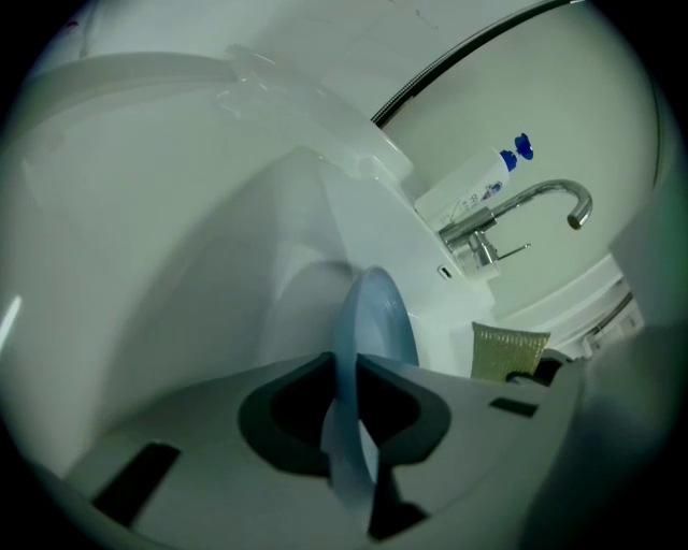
Depth of the surface at [429, 337] from the viewer?
A: 17.9 centimeters
B: 35.0 centimeters
Answer:
B
Depth-wise, which is further back, the surface at [241, 260] or the surface at [381, 246]?
A: the surface at [241, 260]
B: the surface at [381, 246]
Answer:
B
Give me the depth of the surface at [338, 255].
A: 15.6 centimeters
B: 23.3 centimeters
Answer:
B
